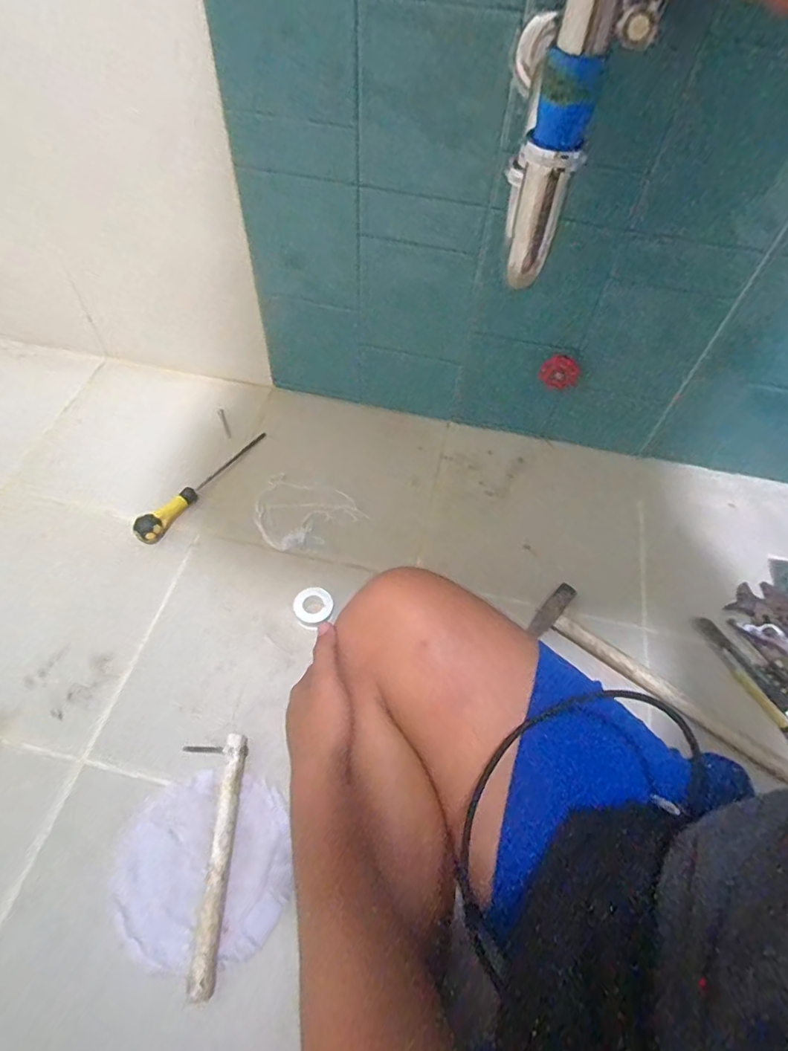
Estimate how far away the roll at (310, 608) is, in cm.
67.5
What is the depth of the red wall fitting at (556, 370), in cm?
76.1
